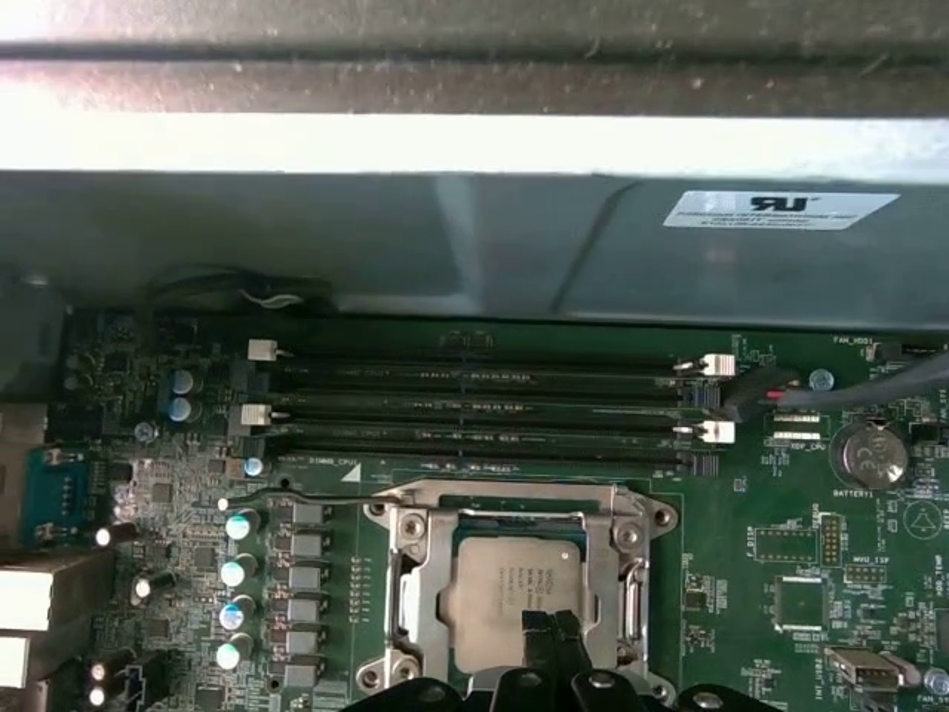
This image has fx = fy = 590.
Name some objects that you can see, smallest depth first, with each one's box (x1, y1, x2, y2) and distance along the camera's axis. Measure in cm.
black cable: [776, 352, 949, 409]; 12.7 cm
black cable: [145, 264, 331, 312]; 16.3 cm
cylindrical capacitor: [89, 648, 136, 682]; 18.4 cm
cylindrical capacitor: [133, 571, 176, 601]; 18.6 cm
metal CPU socket bracket: [356, 479, 678, 702]; 18.7 cm
cylindrical capacitor: [219, 595, 257, 632]; 18.7 cm
cylindrical capacitor: [215, 633, 254, 670]; 18.7 cm
cylindrical capacitor: [219, 553, 258, 587]; 18.8 cm
cylindrical capacitor: [225, 509, 261, 541]; 18.9 cm
cylindrical capacitor: [243, 457, 264, 478]; 19.1 cm
cylindrical capacitor: [95, 522, 138, 547]; 19.1 cm
cylindrical capacitor: [168, 398, 200, 423]; 19.4 cm
green motherboard: [24, 313, 949, 712]; 19.4 cm
cylindrical capacitor: [171, 369, 200, 396]; 19.4 cm
cylindrical capacitor: [62, 374, 93, 392]; 19.9 cm

